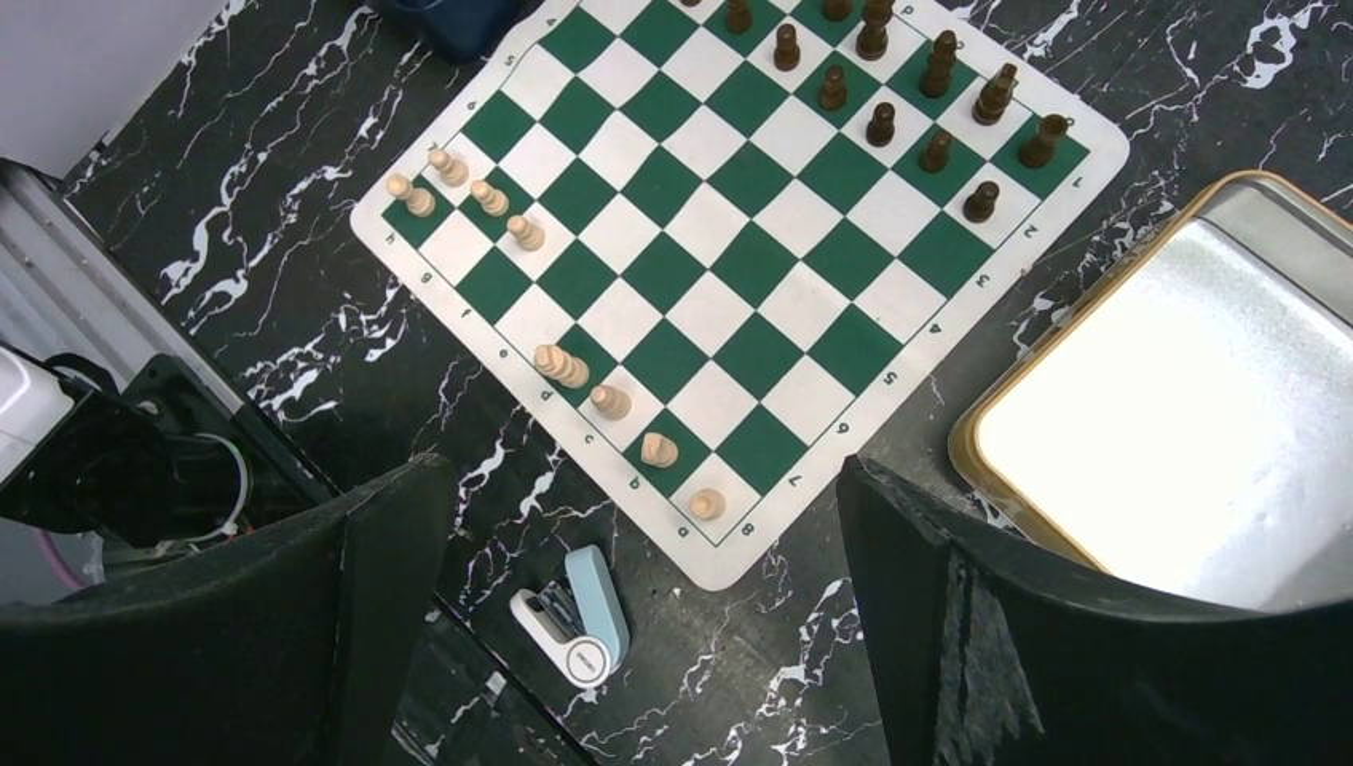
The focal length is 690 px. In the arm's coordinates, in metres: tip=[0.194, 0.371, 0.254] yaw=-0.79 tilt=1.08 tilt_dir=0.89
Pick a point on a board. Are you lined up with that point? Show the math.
Board: pixel (763, 275)
Going straight down, the gripper lands at: (748, 502)
Offset right in the picture ≈ 0.013 m
Offset up in the picture ≈ 0.127 m
Picture right, in the arm's axes = (cos(yaw), sin(yaw)) = (cos(-0.79), sin(-0.79)) = (0.704, -0.710)
Picture up, in the arm's axes = (-sin(yaw), cos(yaw)) = (0.710, 0.704)
Move = offset right × picture right + offset up × picture up = 0.013 × (0.704, -0.710) + 0.127 × (0.710, 0.704) = (0.099, 0.080) m
Target = tip + move = (0.194, 0.371) + (0.099, 0.080) = (0.293, 0.451) m
Distance to move = √(0.099² + 0.080²) = 0.127 m
Lined up (within 0.02 m)? 0.127 ≥ 0.02, so no
